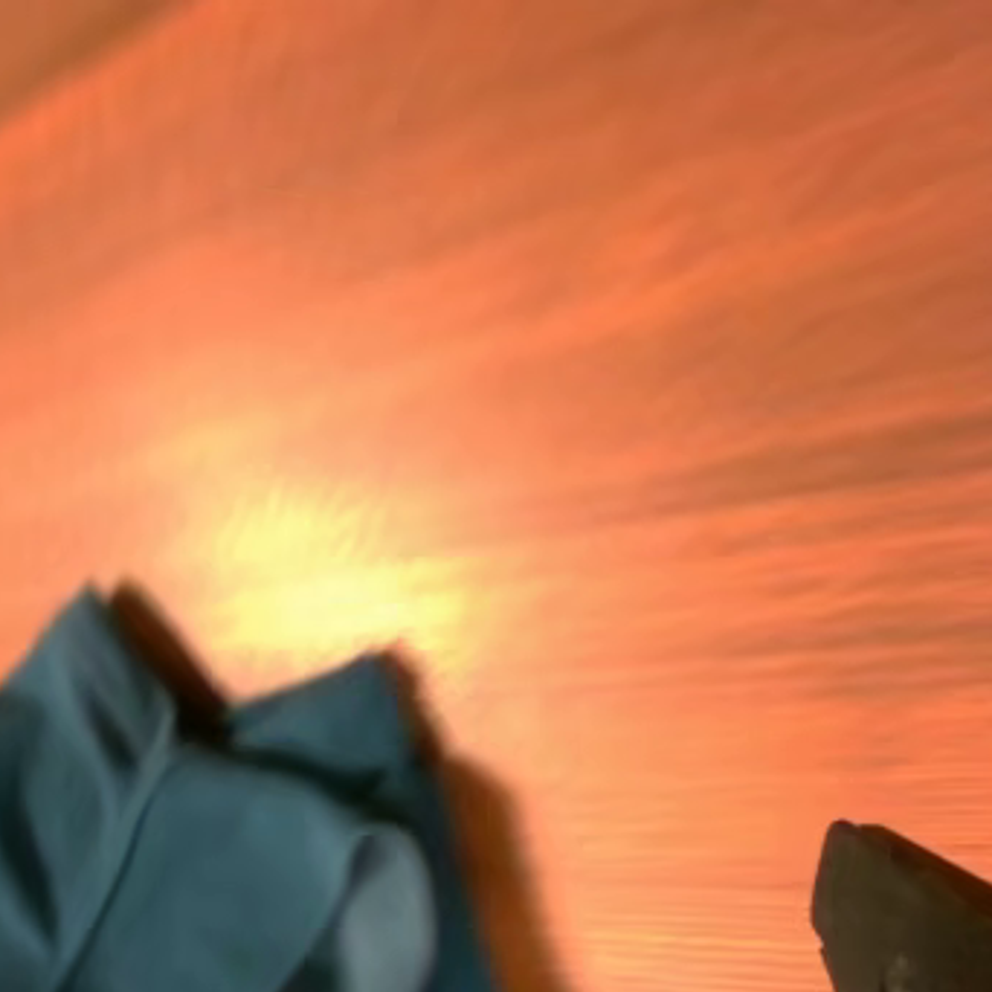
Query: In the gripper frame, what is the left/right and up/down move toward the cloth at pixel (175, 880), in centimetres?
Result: Left: 7.4 centimetres, then down: 17.4 centimetres.
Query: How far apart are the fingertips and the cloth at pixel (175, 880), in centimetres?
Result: 25.3 centimetres.
